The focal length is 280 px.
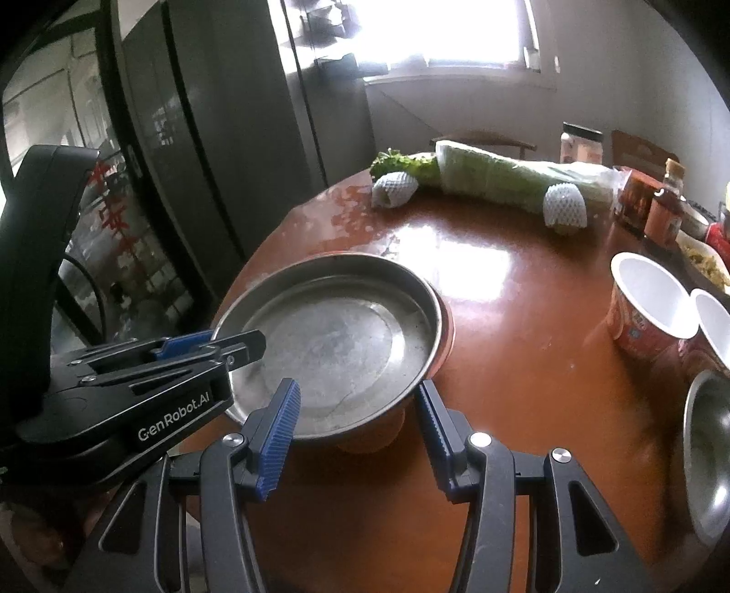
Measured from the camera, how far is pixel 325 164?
0.873 metres

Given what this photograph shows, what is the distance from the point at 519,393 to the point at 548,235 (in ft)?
0.798

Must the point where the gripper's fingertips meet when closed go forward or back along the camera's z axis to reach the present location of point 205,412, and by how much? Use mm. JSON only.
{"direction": "back", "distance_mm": 48}

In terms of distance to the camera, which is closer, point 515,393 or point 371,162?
point 515,393

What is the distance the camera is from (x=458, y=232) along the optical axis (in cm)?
32.6

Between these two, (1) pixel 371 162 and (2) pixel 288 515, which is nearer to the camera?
(2) pixel 288 515

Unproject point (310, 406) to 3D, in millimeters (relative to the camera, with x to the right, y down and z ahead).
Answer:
(-25, 49, 138)

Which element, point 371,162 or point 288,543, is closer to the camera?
point 288,543

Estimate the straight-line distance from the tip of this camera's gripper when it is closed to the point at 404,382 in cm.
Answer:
2.1

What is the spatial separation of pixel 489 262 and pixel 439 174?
7.28 inches

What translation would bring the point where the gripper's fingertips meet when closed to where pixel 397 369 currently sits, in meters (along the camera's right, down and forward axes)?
(0.018, -0.007, 0.011)

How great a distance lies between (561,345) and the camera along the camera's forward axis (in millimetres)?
186

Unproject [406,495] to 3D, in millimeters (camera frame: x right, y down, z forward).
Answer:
(27, 107, 137)

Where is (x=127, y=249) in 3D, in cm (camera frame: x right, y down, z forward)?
(-124.1, -33.4, 110.1)

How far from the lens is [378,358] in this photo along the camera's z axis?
149mm

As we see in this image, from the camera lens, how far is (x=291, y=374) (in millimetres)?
155

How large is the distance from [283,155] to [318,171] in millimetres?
132

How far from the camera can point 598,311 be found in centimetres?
20.0

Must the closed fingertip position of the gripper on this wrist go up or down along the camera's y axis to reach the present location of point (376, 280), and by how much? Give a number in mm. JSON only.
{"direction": "up", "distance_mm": 57}

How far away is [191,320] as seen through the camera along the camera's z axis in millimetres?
1564

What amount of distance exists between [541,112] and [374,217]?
1.200 m

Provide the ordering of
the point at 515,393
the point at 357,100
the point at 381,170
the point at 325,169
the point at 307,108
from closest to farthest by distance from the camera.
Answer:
the point at 515,393 → the point at 381,170 → the point at 307,108 → the point at 325,169 → the point at 357,100

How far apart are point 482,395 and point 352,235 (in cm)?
25.9

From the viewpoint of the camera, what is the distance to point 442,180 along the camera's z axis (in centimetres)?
38.0

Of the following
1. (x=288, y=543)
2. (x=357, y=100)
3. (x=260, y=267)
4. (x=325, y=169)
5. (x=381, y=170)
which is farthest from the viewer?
(x=357, y=100)

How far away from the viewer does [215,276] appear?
144.3cm

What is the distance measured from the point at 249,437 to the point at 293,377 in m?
0.076
